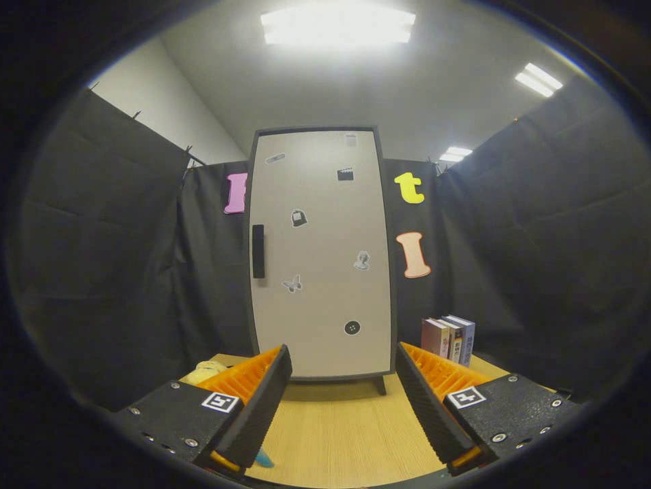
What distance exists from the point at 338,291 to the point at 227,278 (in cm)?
96.5

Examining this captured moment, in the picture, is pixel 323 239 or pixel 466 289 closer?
pixel 323 239

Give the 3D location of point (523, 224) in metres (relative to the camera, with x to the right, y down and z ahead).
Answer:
(0.793, -0.106, 0.627)

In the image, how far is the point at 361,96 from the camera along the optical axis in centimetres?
195.9

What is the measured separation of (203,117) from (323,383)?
2.91 meters

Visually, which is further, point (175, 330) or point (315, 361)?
point (175, 330)

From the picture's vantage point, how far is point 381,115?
7.426 ft

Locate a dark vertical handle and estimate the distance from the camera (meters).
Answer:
[258, 251], 0.506 meters

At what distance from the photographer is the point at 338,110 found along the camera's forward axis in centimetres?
223.8

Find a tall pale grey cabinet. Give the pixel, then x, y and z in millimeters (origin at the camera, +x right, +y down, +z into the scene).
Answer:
(321, 252), at (-10, 22, 511)

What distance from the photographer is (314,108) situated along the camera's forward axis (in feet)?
7.27

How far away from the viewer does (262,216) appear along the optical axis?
1.729ft

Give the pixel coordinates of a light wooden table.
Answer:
[339,435]

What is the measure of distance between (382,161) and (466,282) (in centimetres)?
89.0

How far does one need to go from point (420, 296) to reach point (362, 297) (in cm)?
101.9

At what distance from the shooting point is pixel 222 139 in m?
2.38

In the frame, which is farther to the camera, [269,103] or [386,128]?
[386,128]

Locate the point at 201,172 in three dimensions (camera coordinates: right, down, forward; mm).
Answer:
(-986, -651, 1478)

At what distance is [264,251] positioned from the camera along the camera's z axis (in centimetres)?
51.3

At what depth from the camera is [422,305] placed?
130.4cm
